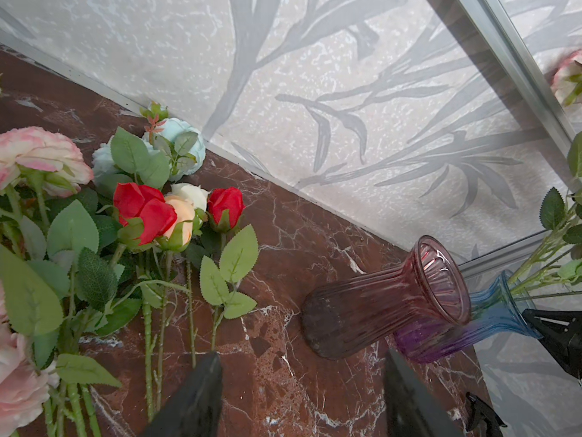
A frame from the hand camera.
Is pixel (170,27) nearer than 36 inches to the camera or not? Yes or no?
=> Yes
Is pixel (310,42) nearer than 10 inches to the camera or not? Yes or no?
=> No
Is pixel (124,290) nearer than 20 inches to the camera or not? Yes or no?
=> Yes
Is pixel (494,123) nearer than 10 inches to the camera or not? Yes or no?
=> No
